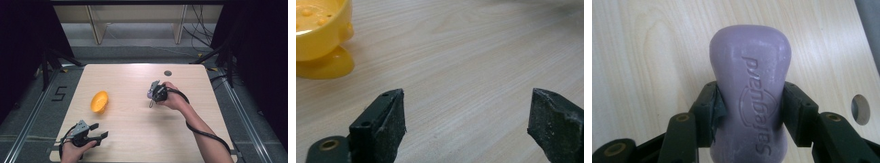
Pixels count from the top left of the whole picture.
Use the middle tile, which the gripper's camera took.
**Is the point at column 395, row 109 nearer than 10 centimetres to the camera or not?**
Yes.

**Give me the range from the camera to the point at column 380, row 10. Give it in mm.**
I'd say 246 millimetres.

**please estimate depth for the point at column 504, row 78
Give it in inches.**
It's roughly 7.5 inches from the lens.

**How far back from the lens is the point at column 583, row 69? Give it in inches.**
Looks like 8.5 inches.

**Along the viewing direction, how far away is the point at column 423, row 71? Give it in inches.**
That's 7.3 inches.

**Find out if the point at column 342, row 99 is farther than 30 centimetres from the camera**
No.

